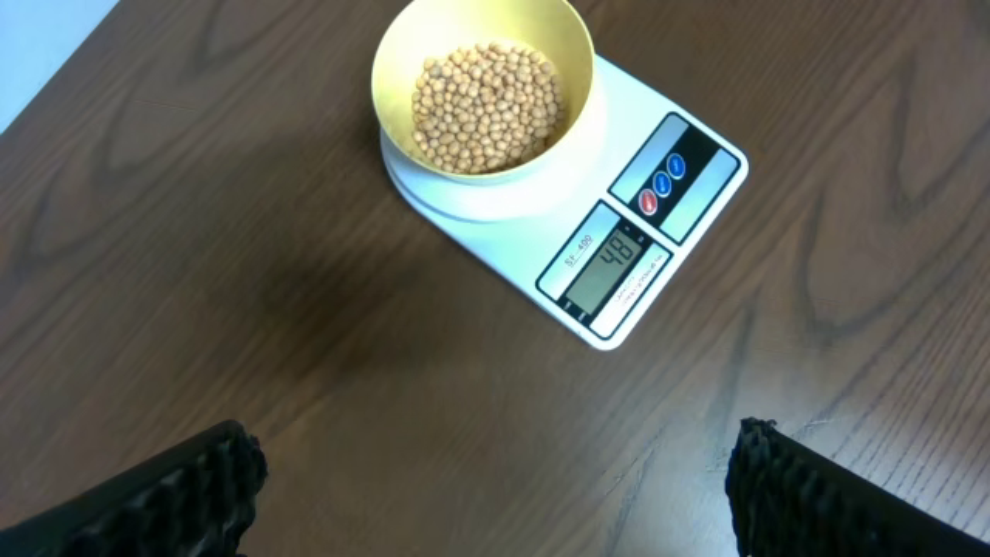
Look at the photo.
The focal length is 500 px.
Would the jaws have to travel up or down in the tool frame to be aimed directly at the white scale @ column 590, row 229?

Down.

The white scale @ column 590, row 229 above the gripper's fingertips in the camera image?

Yes.

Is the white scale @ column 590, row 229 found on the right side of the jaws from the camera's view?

Yes.

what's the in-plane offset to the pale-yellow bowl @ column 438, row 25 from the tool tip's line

Left 3.5 cm and up 7.6 cm.

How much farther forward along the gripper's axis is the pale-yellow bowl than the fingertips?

25.5 cm.

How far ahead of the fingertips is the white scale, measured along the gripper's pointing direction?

21.5 cm.

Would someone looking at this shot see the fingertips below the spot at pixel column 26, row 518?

No.

